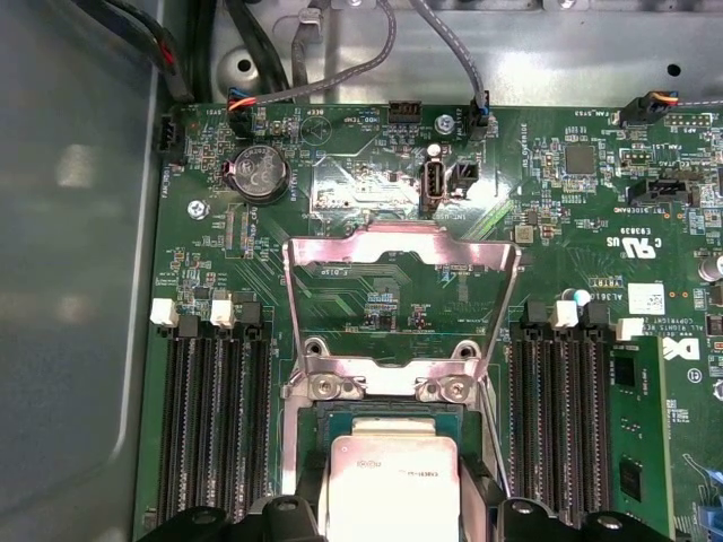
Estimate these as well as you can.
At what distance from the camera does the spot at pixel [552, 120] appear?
17.3 cm.
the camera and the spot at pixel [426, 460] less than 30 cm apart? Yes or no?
Yes.
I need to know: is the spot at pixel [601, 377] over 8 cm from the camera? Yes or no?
Yes.
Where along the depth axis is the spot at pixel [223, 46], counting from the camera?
19.8 cm.
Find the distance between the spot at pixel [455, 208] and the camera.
17.0 cm.
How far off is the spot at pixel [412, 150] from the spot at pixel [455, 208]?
2.8 cm.
